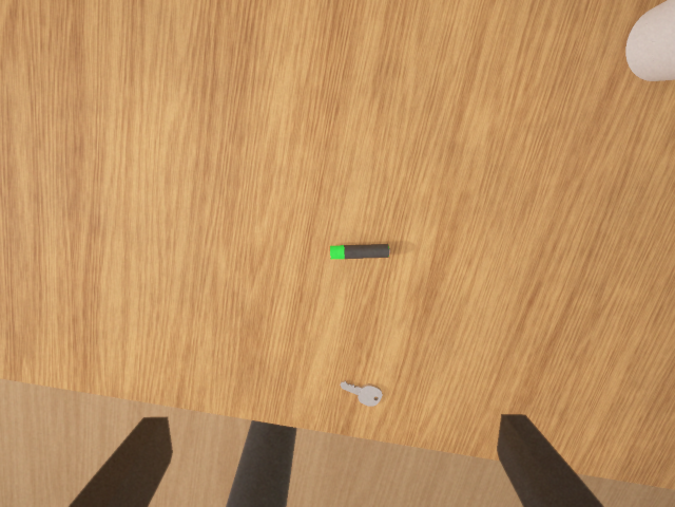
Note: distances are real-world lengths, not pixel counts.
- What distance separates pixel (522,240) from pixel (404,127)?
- approx. 12.4 cm
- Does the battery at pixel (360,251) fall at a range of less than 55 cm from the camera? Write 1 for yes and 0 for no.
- 1
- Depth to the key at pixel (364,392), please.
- approx. 32.3 cm
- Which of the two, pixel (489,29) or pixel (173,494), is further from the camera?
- pixel (173,494)
